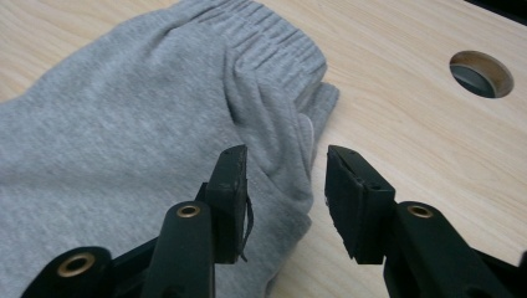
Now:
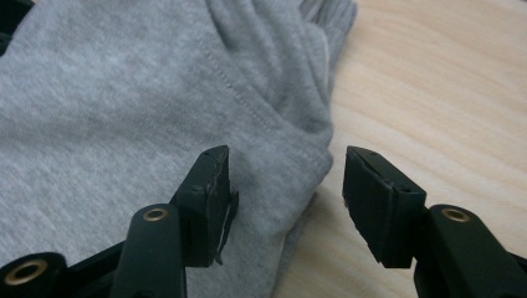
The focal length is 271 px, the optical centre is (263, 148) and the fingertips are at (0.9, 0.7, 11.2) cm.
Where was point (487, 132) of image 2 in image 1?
[433, 200]
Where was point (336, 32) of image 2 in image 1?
[321, 113]
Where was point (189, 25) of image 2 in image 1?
[209, 107]
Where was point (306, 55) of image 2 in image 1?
[298, 142]
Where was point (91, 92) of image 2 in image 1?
[129, 153]
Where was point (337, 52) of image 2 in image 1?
[321, 128]
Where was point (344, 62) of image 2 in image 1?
[327, 132]
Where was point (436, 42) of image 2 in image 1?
[401, 121]
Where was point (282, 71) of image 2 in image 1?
[279, 149]
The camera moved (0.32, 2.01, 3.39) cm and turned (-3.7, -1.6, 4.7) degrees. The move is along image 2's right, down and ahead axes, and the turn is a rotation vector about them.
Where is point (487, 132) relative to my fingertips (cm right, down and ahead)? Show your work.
In image 1: (433, 200)
Lens distortion: small
Without the rotation = (433, 200) rotated by (3.7, 1.6, -4.7) degrees = (445, 168)
Disparity in x = 445 − 487 = -42 px
Pixels from centre = 445 − 263 = 182 px
Depth = (focal length × move right − pixels from centre × move ahead) / disparity = (271 × 0.32 − 182 × 3.39) / (-42) = (86.72 − 616.98) / (-42) = -530.26 / (-42) = 12.6 cm
Right of the camera ≈ 10.6 cm
Down from the camera ≈ -0.8 cm
Offset = (right, down, depth) − fingertips = (10.6, -0.8, 12.6) − (0.9, 0.7, 11.2) = (9.7, -1.5, 1.4) cm
Between the fingers? no
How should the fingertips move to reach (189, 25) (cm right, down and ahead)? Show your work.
In image 1: (209, 107)
Lens distortion: small
Without the rotation = (209, 107) rotated by (3.7, 1.6, -4.7) degrees = (212, 93)
Disparity in y = 93 − 25 = 68 px
Pixels from centre = 93 − 148 = -55 px
Depth = (focal length × move down − pixels from centre × move ahead) / disparity = (271 × 2.01 − (-55) × 3.39) / 68 = (544.71 − (-186.45)) / 68 = 731.16 / 68 = 10.8 cm
Right of the camera = (x − centre x) × depth / focal length = (189 − 263) × 10.8 / 271 = -2.9 cm
Down from the camera = (y − centre y) × depth / focal length = (25 − 148) × 10.8 / 271 = -4.9 cm
Offset = (right, down, depth) − fingertips = (-2.9, -4.9, 10.8) − (0.9, 0.7, 11.2) = (-3.8, -5.6, -0.4) cm
Between the fingers? no
